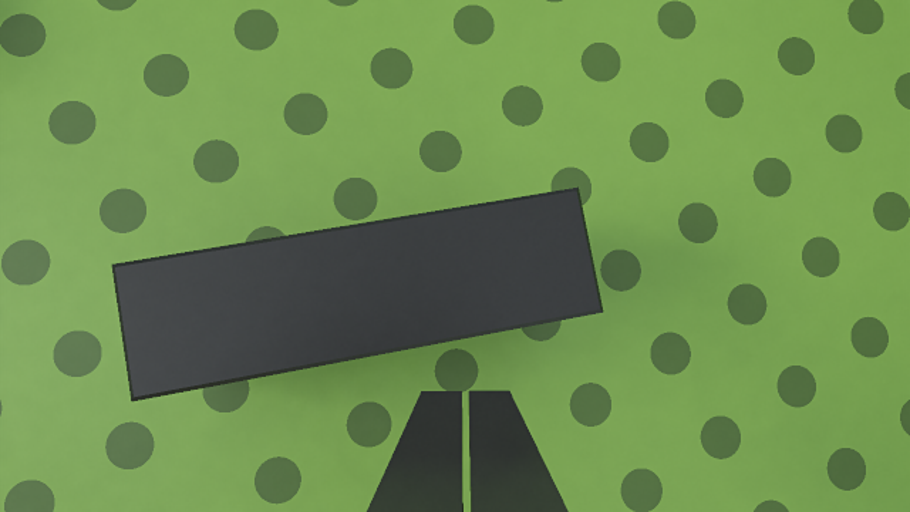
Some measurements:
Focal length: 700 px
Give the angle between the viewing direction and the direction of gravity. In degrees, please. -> 9
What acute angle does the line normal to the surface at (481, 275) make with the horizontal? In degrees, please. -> 90
